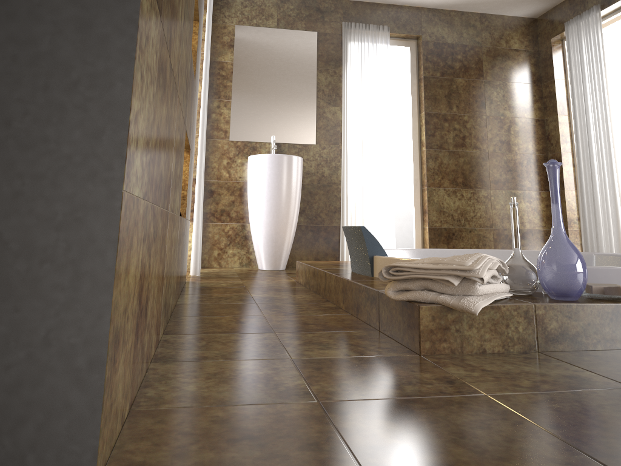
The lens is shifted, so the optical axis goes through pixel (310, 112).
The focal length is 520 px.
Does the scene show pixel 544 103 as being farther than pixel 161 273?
Yes

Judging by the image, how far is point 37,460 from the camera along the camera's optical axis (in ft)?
2.07

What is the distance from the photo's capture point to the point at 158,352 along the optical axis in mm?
1333

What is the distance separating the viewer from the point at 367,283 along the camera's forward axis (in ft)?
6.27

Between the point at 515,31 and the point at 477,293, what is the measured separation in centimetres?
449

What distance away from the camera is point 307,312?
6.61ft

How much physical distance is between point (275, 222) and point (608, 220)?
2691 millimetres

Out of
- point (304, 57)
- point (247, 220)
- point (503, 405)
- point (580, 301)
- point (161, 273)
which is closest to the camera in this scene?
point (503, 405)

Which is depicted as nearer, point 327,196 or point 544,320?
point 544,320

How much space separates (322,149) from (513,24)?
243 centimetres

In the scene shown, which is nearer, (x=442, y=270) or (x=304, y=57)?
(x=442, y=270)

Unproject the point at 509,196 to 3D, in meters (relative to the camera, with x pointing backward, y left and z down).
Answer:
(-4.96, -1.89, 0.80)

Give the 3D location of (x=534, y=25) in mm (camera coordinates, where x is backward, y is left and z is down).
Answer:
(-5425, -2320, -902)

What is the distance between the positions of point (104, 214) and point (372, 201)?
4095mm

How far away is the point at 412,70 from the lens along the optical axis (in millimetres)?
5165

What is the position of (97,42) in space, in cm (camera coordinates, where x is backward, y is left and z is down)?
(-75, 31, -10)

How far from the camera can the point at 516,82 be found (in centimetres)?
524

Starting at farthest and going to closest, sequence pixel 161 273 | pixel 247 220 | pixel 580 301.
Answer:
pixel 247 220 > pixel 580 301 > pixel 161 273

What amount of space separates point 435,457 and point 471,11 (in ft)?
16.5

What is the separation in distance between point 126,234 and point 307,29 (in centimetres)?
430

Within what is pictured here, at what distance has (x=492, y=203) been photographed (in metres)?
4.91

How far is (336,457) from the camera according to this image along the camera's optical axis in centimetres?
73

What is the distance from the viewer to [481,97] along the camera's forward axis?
5129 mm
